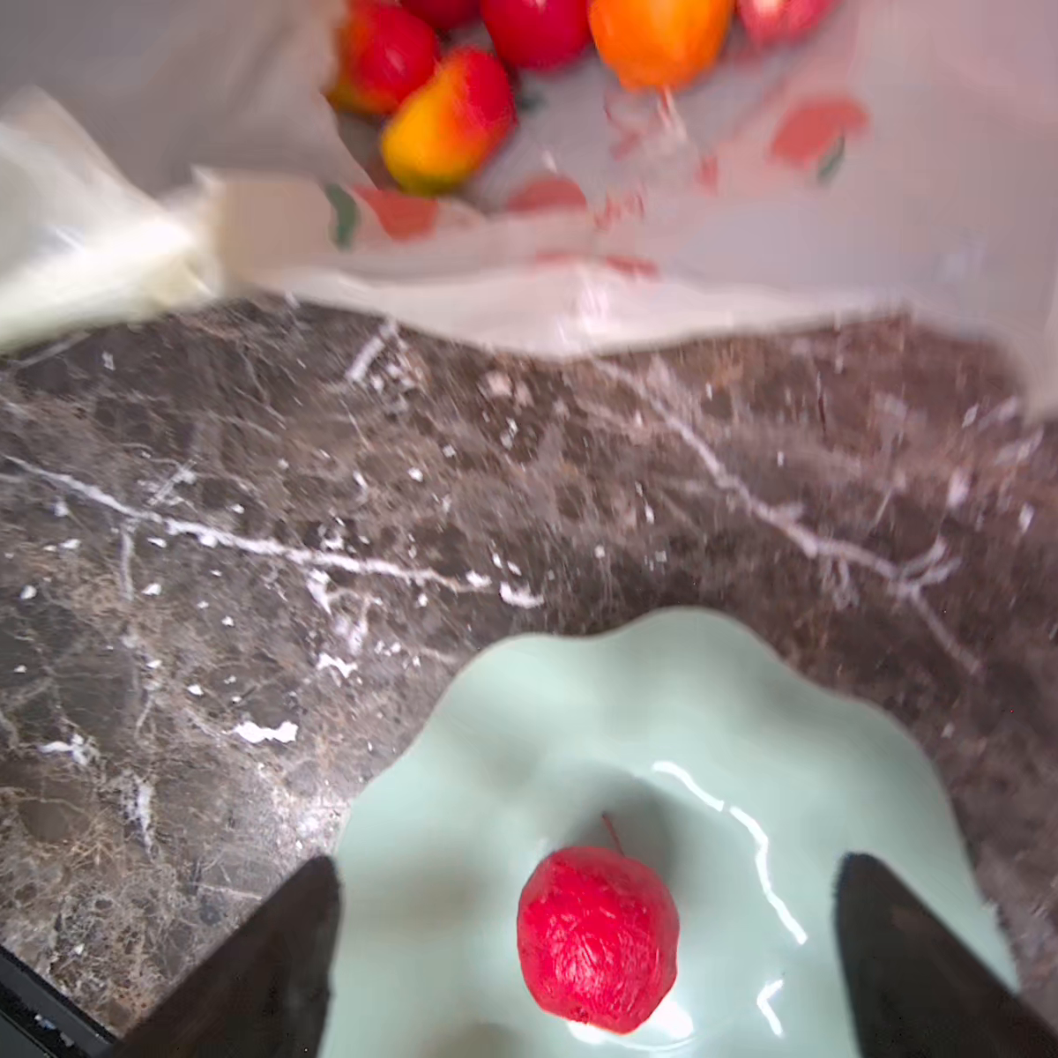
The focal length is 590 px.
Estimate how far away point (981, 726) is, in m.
0.258
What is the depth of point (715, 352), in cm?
29.8
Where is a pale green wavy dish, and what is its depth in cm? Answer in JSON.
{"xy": [659, 725], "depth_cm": 23.2}
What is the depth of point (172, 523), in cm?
30.8
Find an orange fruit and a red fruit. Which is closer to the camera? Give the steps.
Orange fruit: at (659, 38), depth ≈ 29.0 cm
Red fruit: at (595, 916), depth ≈ 19.9 cm
Compare the depths: 19.9 < 29.0
Closer: red fruit
